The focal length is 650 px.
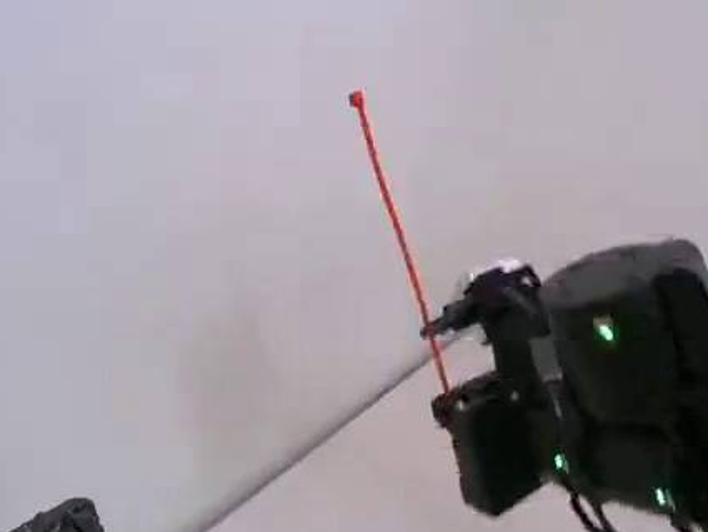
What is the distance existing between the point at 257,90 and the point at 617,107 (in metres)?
0.551

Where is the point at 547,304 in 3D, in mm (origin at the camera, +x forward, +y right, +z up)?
(271, 82, -16)

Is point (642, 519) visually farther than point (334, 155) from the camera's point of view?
Yes

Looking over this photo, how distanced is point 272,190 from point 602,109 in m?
0.528

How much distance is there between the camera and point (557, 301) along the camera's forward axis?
0.265 metres

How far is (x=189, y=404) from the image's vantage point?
2.016 ft

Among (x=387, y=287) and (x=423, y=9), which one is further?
(x=387, y=287)

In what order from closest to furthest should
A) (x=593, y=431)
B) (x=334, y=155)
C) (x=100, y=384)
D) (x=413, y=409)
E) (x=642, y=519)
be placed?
(x=593, y=431), (x=100, y=384), (x=334, y=155), (x=642, y=519), (x=413, y=409)

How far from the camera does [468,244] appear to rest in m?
0.971

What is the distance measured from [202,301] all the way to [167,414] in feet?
0.355

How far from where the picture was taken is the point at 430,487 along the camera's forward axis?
0.743m

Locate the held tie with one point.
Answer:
(400,234)

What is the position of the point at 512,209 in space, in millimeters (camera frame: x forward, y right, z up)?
(1029, 254, 91)

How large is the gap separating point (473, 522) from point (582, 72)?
617 mm

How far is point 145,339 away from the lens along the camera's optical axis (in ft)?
1.808

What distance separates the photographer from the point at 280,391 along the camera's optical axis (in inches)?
28.24

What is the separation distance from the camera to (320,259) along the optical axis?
700mm

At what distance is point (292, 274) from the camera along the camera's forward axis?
0.670m
